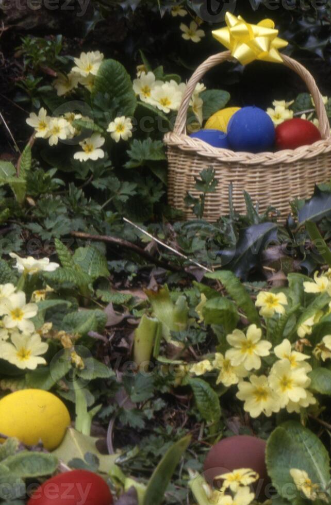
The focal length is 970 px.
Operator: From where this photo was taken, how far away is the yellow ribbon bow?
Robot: 101.6 centimetres
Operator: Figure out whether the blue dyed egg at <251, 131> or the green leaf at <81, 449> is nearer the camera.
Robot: the green leaf
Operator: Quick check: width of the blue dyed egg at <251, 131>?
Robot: 4.8 centimetres
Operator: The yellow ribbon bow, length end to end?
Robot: 7.7 centimetres
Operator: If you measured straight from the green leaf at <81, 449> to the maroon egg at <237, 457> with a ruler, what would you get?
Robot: 11.4 centimetres
